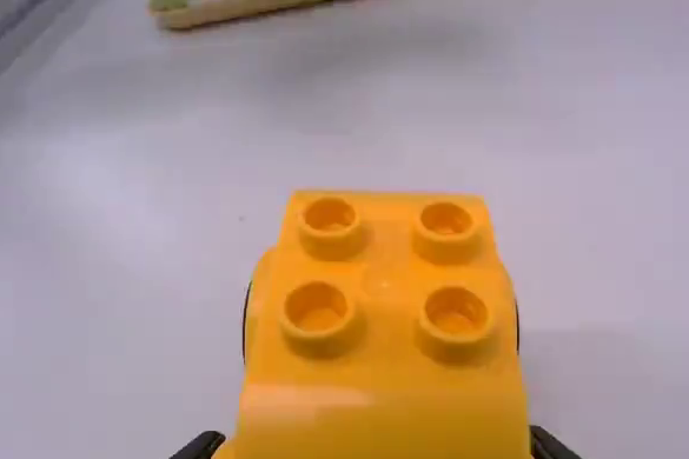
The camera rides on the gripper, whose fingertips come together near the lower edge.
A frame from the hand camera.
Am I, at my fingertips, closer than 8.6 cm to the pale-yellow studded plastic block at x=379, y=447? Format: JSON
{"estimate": true}
